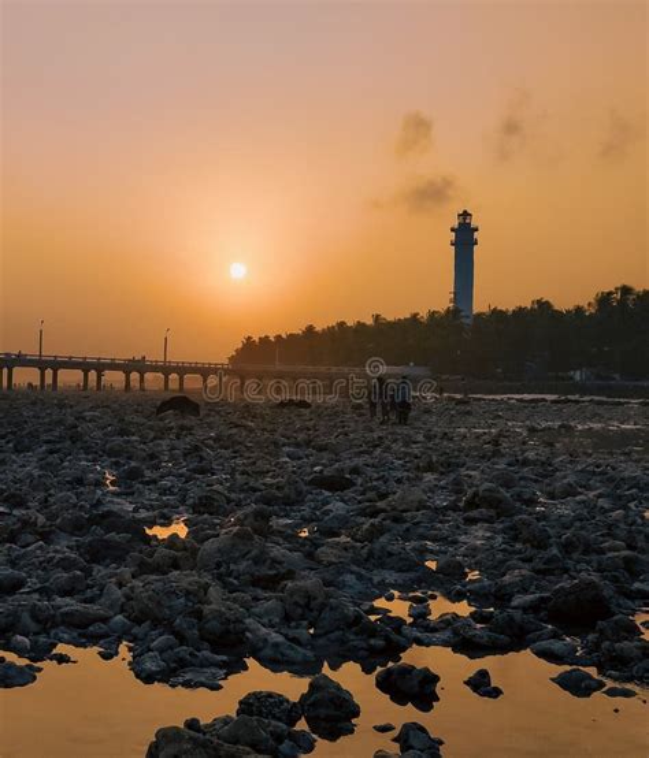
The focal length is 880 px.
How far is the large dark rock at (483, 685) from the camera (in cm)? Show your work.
Edges: (476, 670), (497, 698)
Real size ~ 24.5 cm
Apparent size = sqrt((497 - 476)**2 + (698 - 670)**2) = 35 px
Distance from the camera = focal length * real size / apparent size = 880 * 24.5 / 35 = 616.0 cm
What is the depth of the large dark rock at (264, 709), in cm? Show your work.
Edges: (239, 700), (301, 713)
Real size ~ 38.9 cm
Apparent size = sqrt((301 - 239)**2 + (713 - 700)**2) = 63 px
Distance from the camera = focal length * real size / apparent size = 880 * 38.9 / 63 = 543.4 cm
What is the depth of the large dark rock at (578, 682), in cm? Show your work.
Edges: (551, 679), (605, 685)
Real size ~ 38.2 cm
Apparent size = sqrt((605 - 551)**2 + (685 - 679)**2) = 54 px
Distance from the camera = focal length * real size / apparent size = 880 * 38.2 / 54 = 622.5 cm
